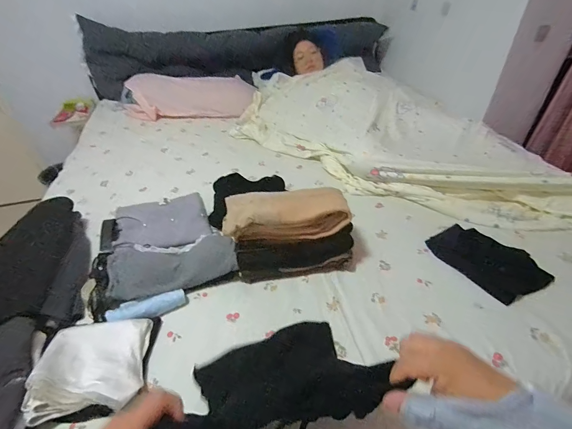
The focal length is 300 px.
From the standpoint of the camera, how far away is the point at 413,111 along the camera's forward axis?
50.09 inches

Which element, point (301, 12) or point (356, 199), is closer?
point (356, 199)

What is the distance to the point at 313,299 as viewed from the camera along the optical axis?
71.3cm

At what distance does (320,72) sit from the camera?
154.1 cm

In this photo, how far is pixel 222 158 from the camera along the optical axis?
1288mm

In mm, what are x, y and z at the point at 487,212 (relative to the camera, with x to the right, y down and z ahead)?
(589, -6, 887)

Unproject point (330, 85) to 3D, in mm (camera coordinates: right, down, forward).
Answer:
(206, -603, 1417)

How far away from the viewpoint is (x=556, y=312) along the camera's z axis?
630mm

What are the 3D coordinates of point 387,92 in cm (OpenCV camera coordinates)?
(46.4, -56.2, 139.6)

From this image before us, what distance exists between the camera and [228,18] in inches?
73.79

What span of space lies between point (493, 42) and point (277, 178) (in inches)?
42.73

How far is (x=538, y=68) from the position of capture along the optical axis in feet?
4.487

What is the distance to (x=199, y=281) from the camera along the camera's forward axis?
2.397 ft

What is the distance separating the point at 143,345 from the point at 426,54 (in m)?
1.887

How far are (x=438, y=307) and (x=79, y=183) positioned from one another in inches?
48.53

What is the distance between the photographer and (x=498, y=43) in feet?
4.044

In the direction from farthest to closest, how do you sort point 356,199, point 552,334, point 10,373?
point 356,199 → point 552,334 → point 10,373

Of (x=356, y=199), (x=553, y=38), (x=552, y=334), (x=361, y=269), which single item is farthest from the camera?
(x=553, y=38)

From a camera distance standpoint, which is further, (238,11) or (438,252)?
(238,11)

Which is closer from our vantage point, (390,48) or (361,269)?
(361,269)

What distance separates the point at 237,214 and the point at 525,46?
62.48 inches

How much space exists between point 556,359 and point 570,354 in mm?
31

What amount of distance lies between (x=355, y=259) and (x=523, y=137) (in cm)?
123.7
